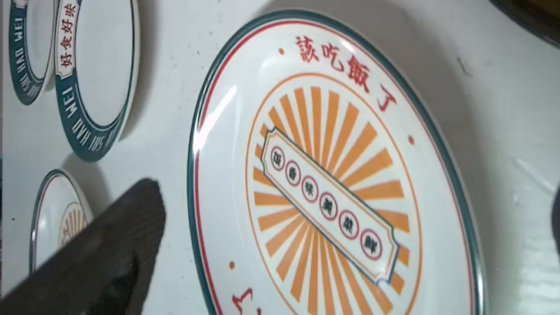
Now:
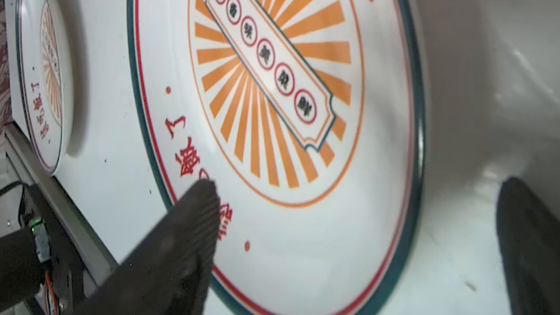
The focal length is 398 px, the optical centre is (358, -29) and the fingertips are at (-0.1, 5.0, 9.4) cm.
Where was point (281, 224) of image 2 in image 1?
out of view
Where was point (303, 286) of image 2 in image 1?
out of view
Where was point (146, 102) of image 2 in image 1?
[211, 282]
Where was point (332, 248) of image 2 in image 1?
out of view
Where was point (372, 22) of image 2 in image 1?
[416, 160]
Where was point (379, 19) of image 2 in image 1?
[421, 157]
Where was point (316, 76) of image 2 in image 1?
[376, 214]
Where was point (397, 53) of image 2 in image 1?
[441, 180]
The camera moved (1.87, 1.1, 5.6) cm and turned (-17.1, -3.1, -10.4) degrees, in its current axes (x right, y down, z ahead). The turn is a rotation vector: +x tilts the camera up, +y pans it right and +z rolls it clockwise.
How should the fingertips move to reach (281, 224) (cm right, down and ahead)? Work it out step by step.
In image 1: out of view, so can't triangulate
Depth by eye ≈ 14.7 cm
Right of the camera ≈ -2.9 cm
Down from the camera ≈ 8.8 cm
Offset = (right, down, depth) - fingertips = (-2.9, 8.8, 14.7) - (-0.1, 5.0, 9.4) = (-2.8, 3.8, 5.3) cm
Between the fingers? no
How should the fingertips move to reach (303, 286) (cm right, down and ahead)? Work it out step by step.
In image 1: out of view, so can't triangulate
Depth by eye ≈ 13.4 cm
Right of the camera ≈ -1.9 cm
Down from the camera ≈ 10.0 cm
Offset = (right, down, depth) - fingertips = (-1.9, 10.0, 13.4) - (-0.1, 5.0, 9.4) = (-1.8, 5.0, 4.0) cm
Between the fingers? no
